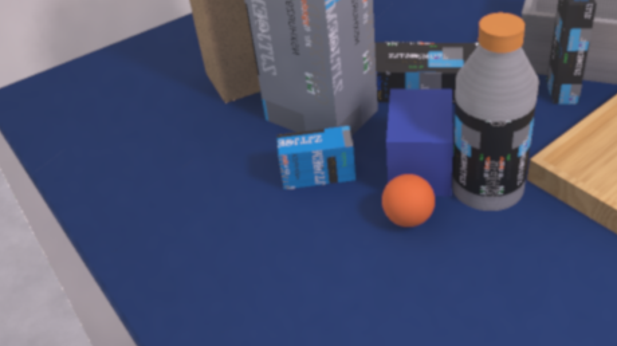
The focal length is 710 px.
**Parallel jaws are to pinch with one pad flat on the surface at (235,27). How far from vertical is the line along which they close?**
90 degrees

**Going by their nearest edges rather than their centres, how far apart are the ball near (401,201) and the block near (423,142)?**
0.2 in

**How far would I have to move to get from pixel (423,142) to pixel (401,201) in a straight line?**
1.9 in

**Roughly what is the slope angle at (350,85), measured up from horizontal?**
90 degrees

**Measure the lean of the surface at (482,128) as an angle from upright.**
0 degrees

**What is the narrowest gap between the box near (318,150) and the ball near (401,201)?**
1.6 in

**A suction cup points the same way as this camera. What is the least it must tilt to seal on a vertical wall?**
42 degrees

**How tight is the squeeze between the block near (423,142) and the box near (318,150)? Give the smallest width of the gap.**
1.1 in

